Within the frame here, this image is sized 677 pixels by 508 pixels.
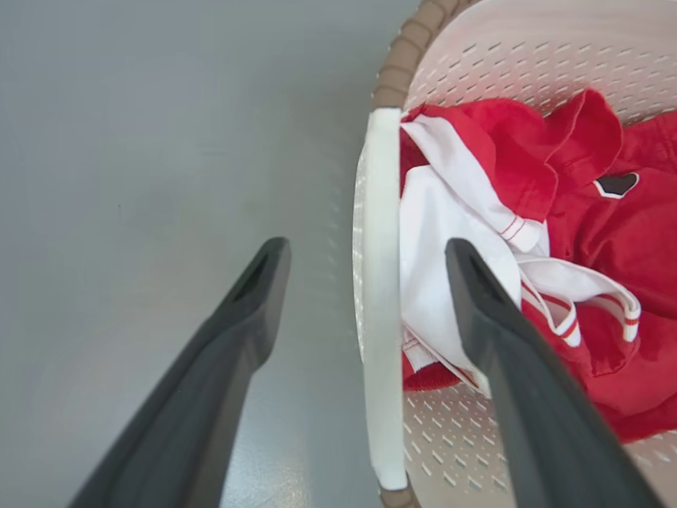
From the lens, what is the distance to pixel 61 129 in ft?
0.749

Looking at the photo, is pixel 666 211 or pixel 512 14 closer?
pixel 512 14

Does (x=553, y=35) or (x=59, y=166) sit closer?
(x=553, y=35)

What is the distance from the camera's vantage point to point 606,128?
202mm

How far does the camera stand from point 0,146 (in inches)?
8.78

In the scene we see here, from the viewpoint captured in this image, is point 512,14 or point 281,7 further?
point 281,7

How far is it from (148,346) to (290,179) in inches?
5.38

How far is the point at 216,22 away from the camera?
0.238 metres

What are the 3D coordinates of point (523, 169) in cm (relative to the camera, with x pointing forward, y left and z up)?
(19.4, -9.5, 4.3)

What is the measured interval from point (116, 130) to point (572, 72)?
257mm

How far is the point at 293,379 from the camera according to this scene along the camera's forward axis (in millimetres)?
268

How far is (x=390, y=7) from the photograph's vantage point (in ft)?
0.840

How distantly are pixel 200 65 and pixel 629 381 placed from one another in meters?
0.299

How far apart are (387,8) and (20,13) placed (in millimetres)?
226

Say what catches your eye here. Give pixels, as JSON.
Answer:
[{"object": "white loop handle", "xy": [379, 298]}]

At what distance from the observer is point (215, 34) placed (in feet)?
0.783

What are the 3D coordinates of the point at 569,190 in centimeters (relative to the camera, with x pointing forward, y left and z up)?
(22.0, -13.5, 3.7)

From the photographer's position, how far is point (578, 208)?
0.222 m
